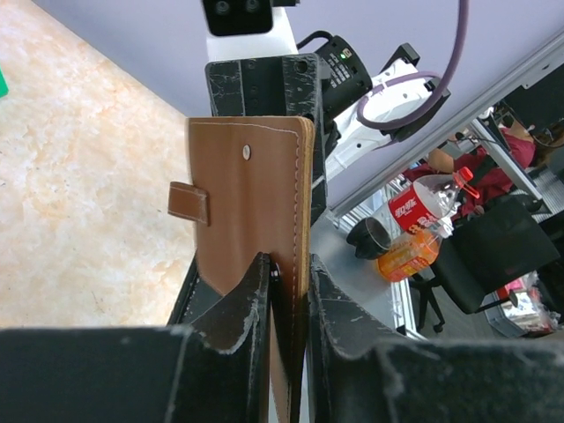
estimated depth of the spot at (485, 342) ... 3.3 cm
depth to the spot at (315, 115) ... 22.9 cm
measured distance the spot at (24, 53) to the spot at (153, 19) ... 25.5 cm
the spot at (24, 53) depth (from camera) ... 63.5 cm
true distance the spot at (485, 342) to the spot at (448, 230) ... 99.4 cm
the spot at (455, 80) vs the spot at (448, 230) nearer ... the spot at (455, 80)
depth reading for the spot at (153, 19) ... 77.8 cm
